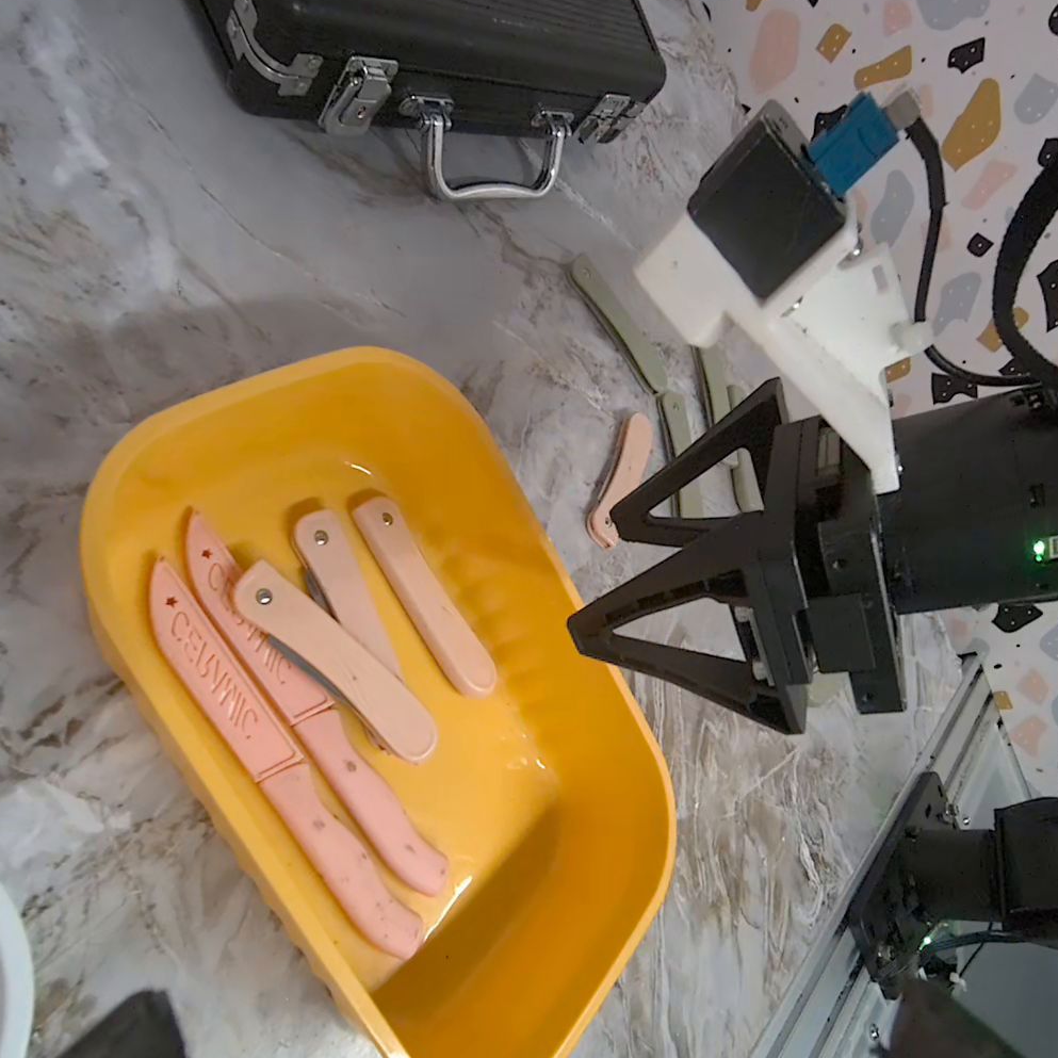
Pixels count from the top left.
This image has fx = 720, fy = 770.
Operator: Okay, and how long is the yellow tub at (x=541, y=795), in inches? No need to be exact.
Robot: About 9 in.
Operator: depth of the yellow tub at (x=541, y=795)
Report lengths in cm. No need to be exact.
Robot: About 35 cm.
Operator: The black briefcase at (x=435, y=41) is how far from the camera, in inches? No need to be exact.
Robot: About 13 in.
